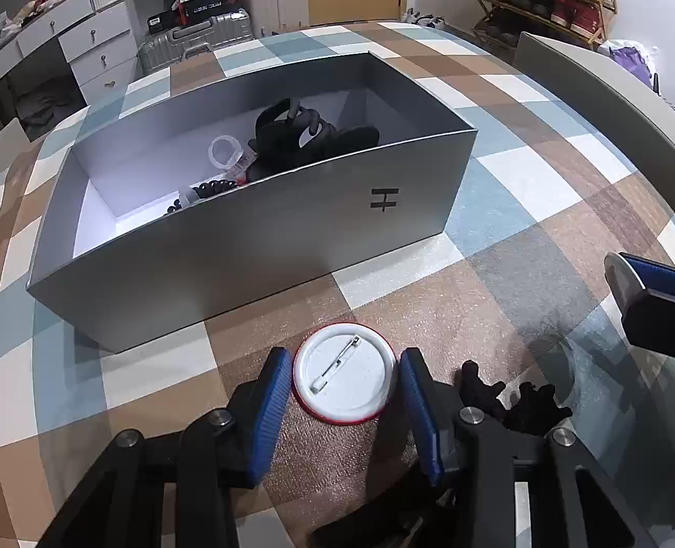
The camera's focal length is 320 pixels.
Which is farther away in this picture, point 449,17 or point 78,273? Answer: Point 449,17.
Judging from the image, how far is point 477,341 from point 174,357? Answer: Around 0.136 m.
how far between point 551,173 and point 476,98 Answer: Around 0.111 m.
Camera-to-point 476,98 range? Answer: Around 0.248 m.
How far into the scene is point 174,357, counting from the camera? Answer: Around 0.127 m.
